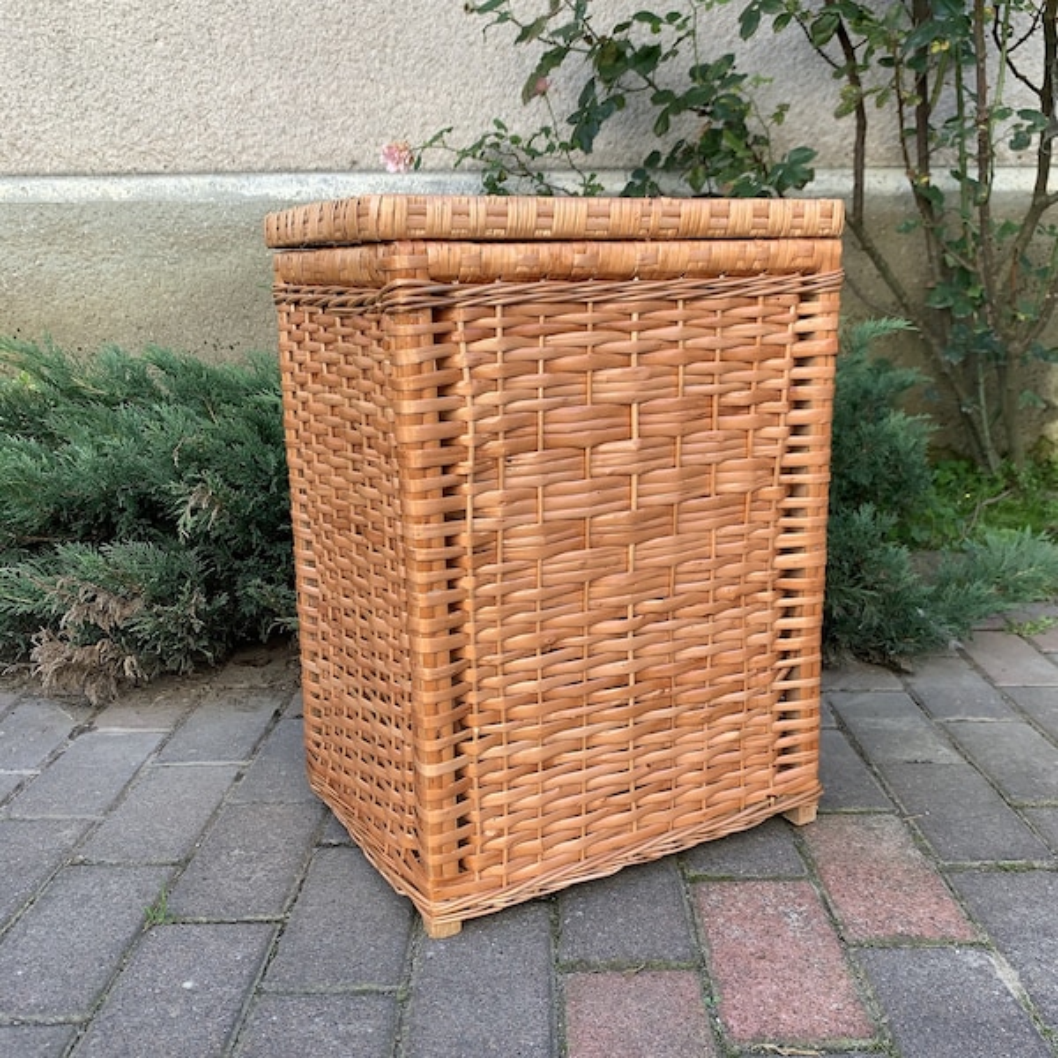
Query: The red brick paver at (778, 965): how wide?
Result: About 9.8 cm
Query: closer one? the gray paving stone at (961, 813) / the red brick paver at (778, 965)
Result: The red brick paver
Query: Width of the paving stone at (178, 991) please.
Result: About 9.7 cm
Query: Would the natural color basket at (554, 524) go between two walls 18 cm apart? Return a boolean.
Result: False
Query: Report the point-to-point distance between the gray paving stone at (961, 813) and the woven wicker lid at (551, 221).
Result: About 62.2 cm
